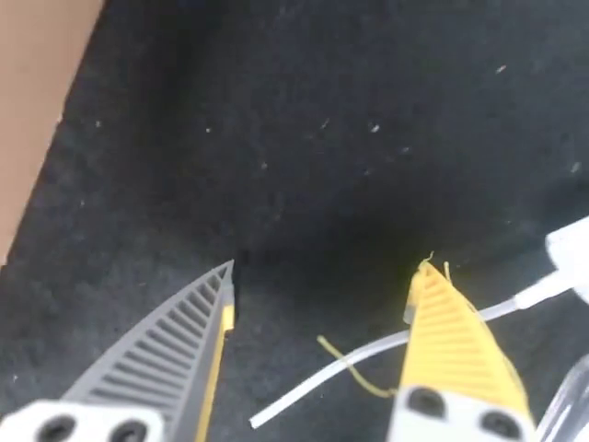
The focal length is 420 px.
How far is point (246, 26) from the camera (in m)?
0.112
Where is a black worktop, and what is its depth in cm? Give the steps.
Position in the image: (368, 110)
Edge pixels: (23, 220), (577, 220)
Size in pixels = 577 − 23 = 554 px
True size ≈ 16.6 cm
Depth = focal length × true size / size in pixels = 420 × 16.6 / 554 = 12.6 cm
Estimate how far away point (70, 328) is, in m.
0.138
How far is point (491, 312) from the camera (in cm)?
13.1
